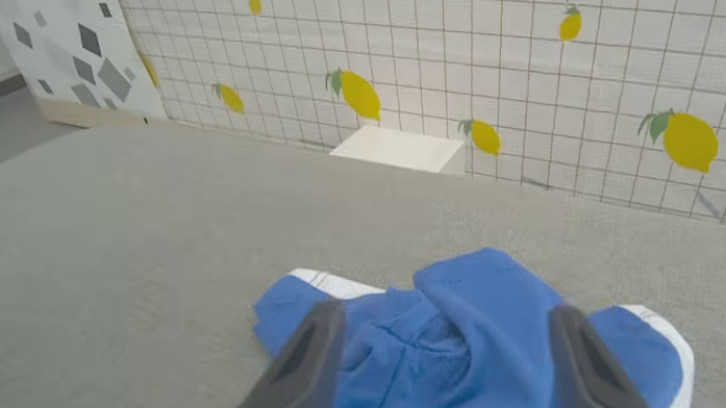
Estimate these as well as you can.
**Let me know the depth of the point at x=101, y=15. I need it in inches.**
50 in

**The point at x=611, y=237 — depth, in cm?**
33 cm

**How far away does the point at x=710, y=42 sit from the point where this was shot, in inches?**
26 in

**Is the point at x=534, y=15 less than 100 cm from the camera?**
yes

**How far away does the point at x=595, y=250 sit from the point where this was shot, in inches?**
13 in

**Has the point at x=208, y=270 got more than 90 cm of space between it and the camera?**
no

